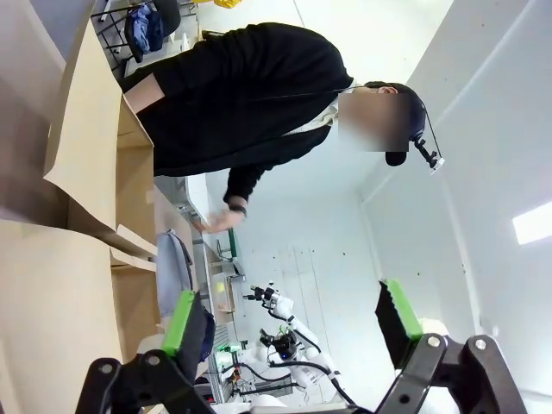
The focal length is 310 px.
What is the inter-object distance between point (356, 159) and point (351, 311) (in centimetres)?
186.8

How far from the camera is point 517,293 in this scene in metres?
1.725

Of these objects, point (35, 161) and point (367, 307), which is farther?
point (367, 307)

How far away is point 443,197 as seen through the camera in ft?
8.548

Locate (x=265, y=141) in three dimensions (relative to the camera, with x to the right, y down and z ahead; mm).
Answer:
(-31, -203, 894)

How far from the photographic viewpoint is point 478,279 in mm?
2158

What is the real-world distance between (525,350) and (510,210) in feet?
3.428

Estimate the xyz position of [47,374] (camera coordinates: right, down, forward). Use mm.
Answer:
(-192, 137, 187)

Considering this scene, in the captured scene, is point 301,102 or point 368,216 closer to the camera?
point 301,102

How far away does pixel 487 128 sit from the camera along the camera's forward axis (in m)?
1.970

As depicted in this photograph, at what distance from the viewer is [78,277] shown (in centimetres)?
27.3

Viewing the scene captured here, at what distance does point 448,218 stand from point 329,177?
5.521 ft

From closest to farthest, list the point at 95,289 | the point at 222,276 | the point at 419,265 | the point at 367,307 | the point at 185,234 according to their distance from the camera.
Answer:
1. the point at 95,289
2. the point at 185,234
3. the point at 222,276
4. the point at 419,265
5. the point at 367,307

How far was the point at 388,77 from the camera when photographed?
288.8cm

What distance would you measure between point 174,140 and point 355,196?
3707 millimetres

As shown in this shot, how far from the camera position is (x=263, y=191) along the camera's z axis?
13.096 ft

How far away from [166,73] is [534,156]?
7.169 feet

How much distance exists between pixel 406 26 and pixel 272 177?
2.277 m

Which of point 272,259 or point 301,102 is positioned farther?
point 272,259

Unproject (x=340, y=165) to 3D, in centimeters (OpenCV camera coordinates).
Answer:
(77.9, -56.3, 370.8)

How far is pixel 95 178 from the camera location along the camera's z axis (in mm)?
335

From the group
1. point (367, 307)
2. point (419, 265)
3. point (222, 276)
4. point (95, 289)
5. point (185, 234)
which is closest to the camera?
point (95, 289)

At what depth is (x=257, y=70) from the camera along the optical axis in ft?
2.445
